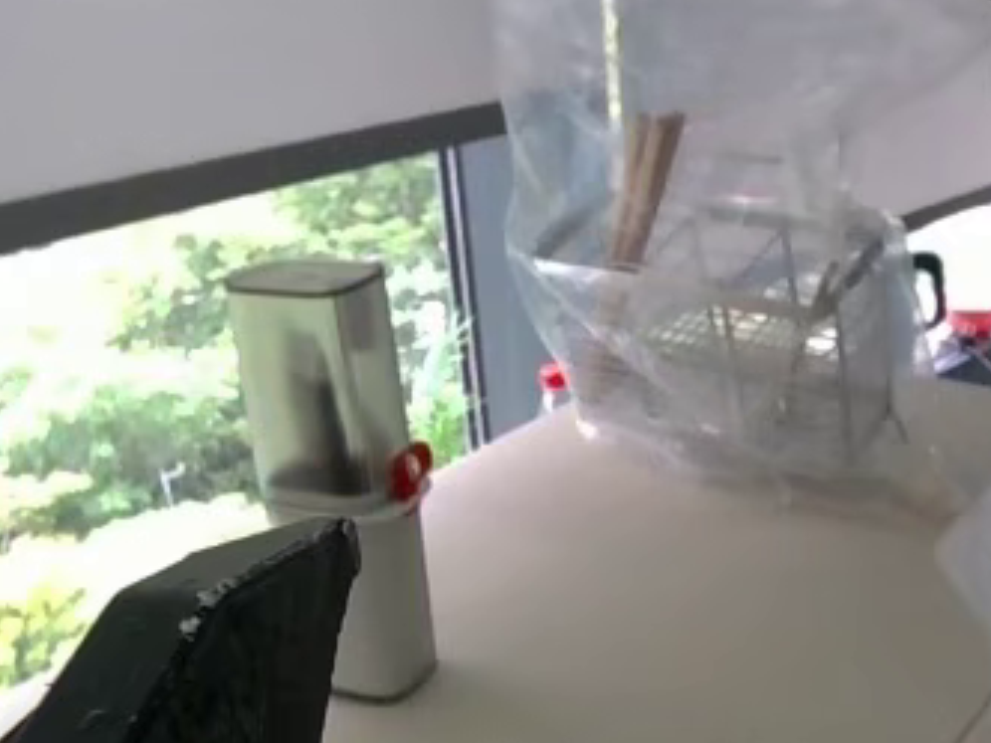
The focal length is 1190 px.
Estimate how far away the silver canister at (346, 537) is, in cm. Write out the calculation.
Physical span ≈ 19.7 cm
Edges: (301, 261), (373, 700)
Span in pixels = sqrt((373 - 301)^2 + (700 - 261)^2) = 445 px
Depth = focal length * physical span / span in pixels = 1190 * 19.7 / 445 = 52.7 cm
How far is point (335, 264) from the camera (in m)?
0.499
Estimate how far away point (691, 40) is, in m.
0.620
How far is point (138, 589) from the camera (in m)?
0.080
